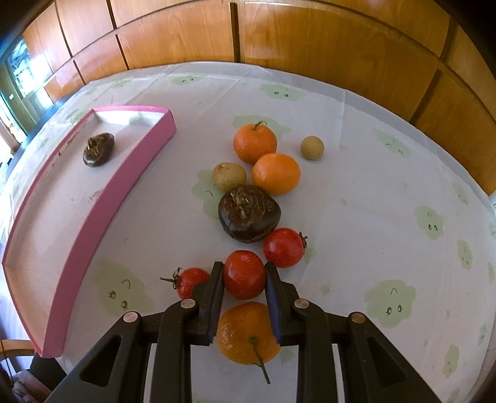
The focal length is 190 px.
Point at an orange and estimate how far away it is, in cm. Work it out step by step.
Location: (276, 172)
Edges: (257, 160), (295, 185)
Size in pixels = √((295 - 257)² + (185 - 160)²) = 45 px
Physical size ≈ 3.6 cm
Depth = focal length · physical size / size in pixels = 190 · 3.6 / 45 = 15.2 cm
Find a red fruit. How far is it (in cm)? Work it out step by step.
Location: (243, 267)
Edges: (244, 250), (244, 299)
Size in pixels = 299 - 250 = 49 px
Physical size ≈ 2.8 cm
Depth = focal length · physical size / size in pixels = 190 · 2.8 / 49 = 10.9 cm
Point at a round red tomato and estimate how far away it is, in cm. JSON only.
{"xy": [185, 281], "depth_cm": 11.0}
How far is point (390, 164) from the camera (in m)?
0.179
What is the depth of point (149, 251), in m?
0.140
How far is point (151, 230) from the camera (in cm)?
14.7
